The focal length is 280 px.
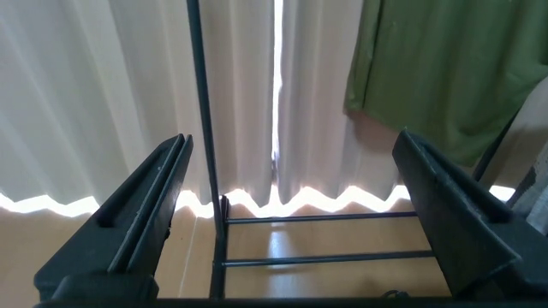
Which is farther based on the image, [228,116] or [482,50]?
[228,116]

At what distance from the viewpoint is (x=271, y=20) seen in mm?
705

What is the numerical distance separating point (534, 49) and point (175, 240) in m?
1.00

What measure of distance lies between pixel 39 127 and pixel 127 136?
266 mm

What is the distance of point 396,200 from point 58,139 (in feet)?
3.92

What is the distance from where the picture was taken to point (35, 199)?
1.05m

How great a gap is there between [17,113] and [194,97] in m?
0.56

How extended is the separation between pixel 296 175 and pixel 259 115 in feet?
0.91

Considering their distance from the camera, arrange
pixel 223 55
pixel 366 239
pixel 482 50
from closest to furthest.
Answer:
pixel 482 50
pixel 223 55
pixel 366 239

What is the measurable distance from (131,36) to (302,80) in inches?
18.52

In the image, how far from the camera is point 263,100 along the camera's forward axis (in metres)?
0.83

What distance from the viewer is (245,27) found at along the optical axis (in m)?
0.73

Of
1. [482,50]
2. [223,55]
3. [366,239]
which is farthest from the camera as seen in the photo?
[366,239]

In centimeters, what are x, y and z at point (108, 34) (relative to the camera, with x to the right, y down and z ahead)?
(-42.0, -31.2, 72.5)

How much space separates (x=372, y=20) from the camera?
2.338 ft

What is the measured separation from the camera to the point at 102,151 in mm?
940

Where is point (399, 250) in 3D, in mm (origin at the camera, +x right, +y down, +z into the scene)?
(420, 311, 902)

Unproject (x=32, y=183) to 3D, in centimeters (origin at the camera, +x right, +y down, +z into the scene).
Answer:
(-87.3, 10.7, 102.9)

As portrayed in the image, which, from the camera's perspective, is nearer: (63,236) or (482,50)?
(482,50)

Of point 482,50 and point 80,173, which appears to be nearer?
point 482,50

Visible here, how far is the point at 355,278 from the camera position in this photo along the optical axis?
824mm

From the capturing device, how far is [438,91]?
0.63 metres

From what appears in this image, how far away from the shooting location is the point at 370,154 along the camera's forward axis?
969 mm
